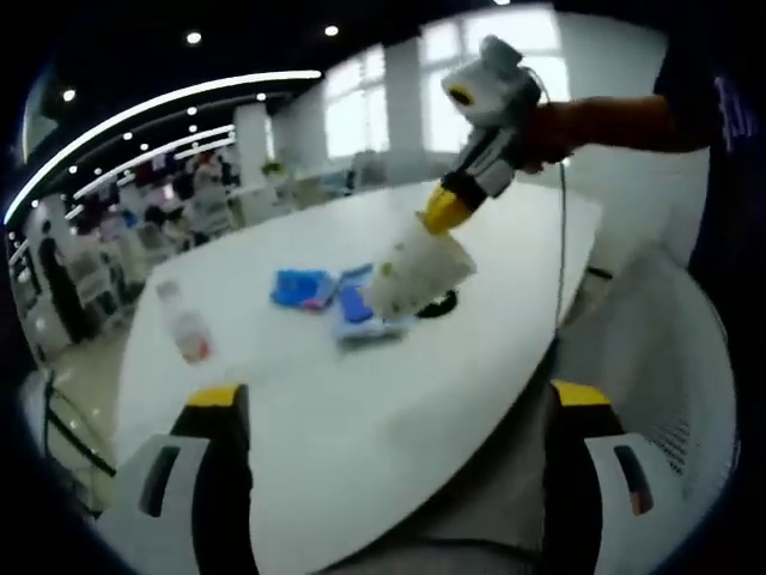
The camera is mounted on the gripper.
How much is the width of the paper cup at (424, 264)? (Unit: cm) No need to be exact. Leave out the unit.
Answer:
5
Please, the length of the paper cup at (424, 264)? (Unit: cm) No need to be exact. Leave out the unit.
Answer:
9
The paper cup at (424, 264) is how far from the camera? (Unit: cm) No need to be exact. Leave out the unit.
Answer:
18
